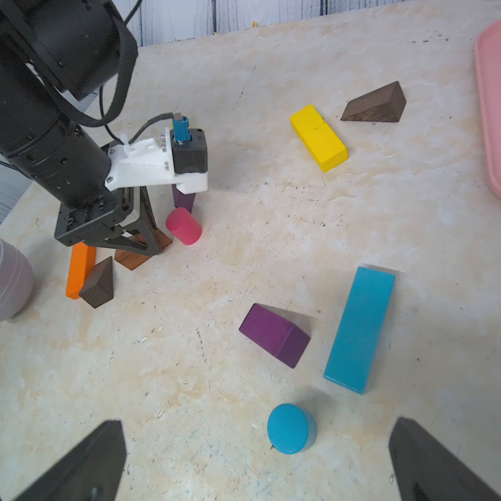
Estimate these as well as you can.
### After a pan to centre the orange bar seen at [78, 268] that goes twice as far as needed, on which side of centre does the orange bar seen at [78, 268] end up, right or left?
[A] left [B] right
[B] right

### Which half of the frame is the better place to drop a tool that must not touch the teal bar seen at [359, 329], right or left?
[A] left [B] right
[A] left

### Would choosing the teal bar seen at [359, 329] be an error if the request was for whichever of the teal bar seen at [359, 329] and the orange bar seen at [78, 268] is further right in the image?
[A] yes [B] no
[B] no

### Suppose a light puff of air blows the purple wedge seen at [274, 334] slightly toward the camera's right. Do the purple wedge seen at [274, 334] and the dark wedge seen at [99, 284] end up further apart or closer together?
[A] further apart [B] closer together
[A] further apart

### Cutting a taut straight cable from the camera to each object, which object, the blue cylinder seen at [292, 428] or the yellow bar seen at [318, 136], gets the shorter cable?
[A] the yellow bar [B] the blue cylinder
[B] the blue cylinder

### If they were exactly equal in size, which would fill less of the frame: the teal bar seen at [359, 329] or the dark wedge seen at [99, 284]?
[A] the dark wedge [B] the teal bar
[A] the dark wedge

